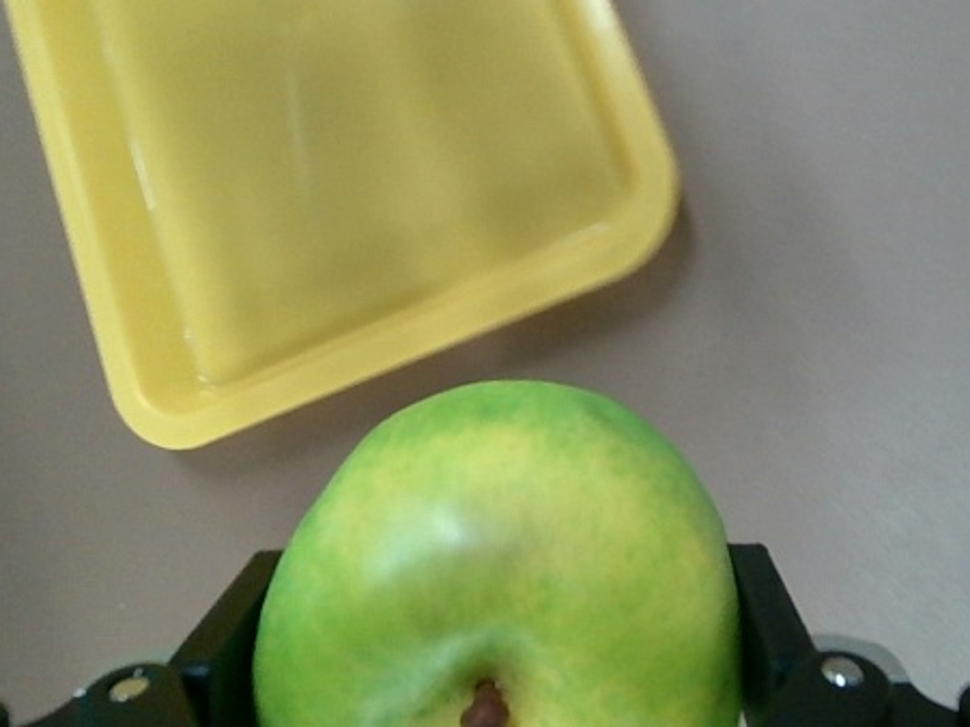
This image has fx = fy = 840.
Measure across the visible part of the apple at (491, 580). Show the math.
True span ~ 6.9 cm
Edges: (274, 580), (732, 580)
Apparent span = 732 - 274 = 458 px
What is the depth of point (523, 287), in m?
0.31
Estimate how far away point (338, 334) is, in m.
0.36
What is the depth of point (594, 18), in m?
0.31
